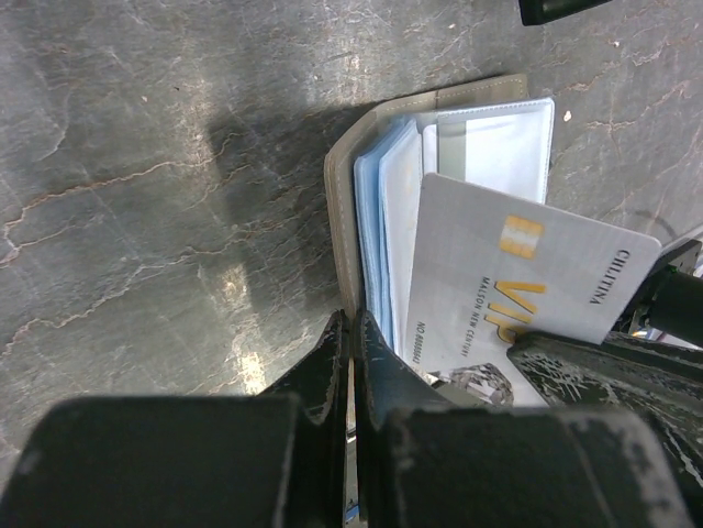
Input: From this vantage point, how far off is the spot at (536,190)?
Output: 0.200 m.
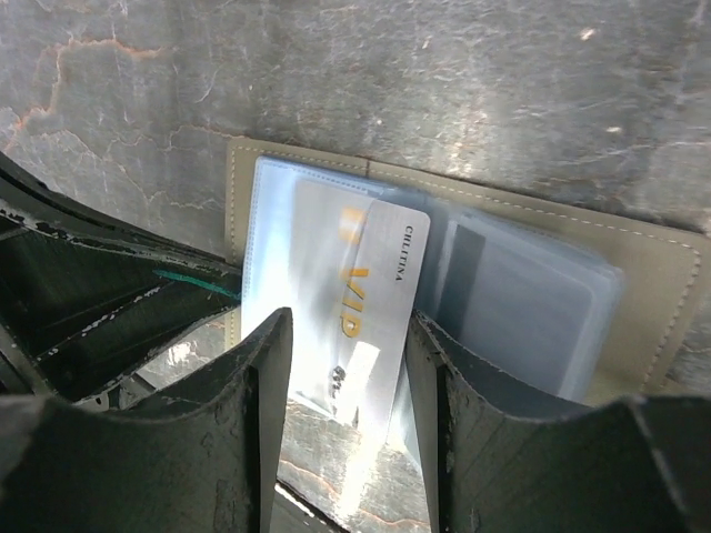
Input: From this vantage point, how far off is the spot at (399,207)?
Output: 0.133 m.
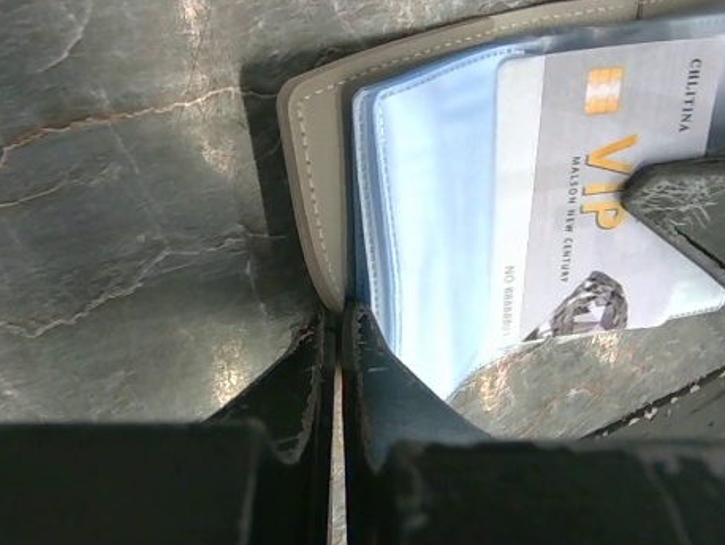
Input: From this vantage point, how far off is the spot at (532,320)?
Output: 0.178 m.
